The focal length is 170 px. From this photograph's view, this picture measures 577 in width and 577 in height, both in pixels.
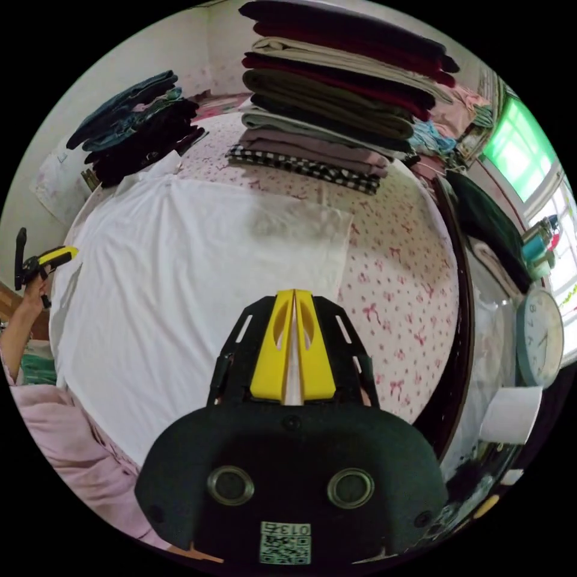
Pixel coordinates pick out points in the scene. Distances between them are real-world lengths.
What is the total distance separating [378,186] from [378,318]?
0.268 metres

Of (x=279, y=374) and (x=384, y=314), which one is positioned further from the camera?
(x=384, y=314)

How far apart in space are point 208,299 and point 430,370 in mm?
317

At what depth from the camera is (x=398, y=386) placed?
168 millimetres

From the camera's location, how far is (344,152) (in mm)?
226

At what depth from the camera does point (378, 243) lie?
23.6cm

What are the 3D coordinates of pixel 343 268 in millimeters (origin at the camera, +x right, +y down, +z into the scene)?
(72, -32, 216)

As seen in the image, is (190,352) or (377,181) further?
(377,181)

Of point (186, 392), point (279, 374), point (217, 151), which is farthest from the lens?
point (217, 151)

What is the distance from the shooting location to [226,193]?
0.835 feet

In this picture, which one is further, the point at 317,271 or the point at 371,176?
the point at 371,176

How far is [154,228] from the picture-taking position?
0.225 metres

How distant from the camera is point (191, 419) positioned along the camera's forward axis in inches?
1.66

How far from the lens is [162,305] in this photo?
18.5 cm

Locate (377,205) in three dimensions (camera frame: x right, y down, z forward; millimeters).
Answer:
(167, -166, 269)

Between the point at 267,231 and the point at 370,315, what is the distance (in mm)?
179

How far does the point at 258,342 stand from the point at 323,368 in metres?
0.033

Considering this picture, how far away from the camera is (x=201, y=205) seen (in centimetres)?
24.4

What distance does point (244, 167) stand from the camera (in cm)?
28.5

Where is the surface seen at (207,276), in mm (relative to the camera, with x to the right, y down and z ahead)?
(-107, -22, 202)

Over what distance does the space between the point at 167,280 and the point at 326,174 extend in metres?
0.326

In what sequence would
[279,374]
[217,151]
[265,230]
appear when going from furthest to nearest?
[217,151] → [265,230] → [279,374]

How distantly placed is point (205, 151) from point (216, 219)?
285 mm
